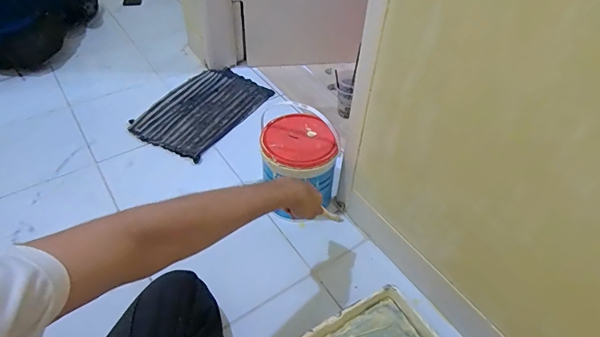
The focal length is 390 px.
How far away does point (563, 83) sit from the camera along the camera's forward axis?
45.0 centimetres

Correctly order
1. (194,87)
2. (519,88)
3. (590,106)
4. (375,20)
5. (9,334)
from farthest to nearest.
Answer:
(194,87)
(375,20)
(519,88)
(590,106)
(9,334)

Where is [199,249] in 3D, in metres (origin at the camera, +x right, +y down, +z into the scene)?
(-0.122, 0.098, 0.478)

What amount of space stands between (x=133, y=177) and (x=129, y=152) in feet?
0.254

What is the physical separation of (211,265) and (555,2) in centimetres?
71.9

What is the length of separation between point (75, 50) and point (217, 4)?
1.910ft

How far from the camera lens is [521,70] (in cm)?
48.4

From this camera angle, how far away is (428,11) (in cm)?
55.6

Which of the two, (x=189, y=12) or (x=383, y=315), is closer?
(x=383, y=315)

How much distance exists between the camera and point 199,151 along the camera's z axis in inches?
43.45

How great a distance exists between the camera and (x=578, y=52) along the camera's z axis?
1.385 ft

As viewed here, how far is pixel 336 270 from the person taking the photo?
0.861 metres

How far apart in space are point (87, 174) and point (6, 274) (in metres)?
0.855

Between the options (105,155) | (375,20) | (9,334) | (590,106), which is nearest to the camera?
(9,334)

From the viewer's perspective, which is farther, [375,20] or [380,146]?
[380,146]

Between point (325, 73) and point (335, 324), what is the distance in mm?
950

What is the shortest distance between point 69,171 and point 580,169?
1.100 m

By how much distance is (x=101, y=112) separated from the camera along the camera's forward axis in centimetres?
121.5

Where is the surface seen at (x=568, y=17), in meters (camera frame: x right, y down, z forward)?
(0.282, -0.159, 0.413)

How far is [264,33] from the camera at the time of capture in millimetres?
1376

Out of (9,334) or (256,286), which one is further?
(256,286)

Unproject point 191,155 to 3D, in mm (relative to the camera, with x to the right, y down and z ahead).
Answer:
(-302, -36, 1093)

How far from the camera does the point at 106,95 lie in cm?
130.2
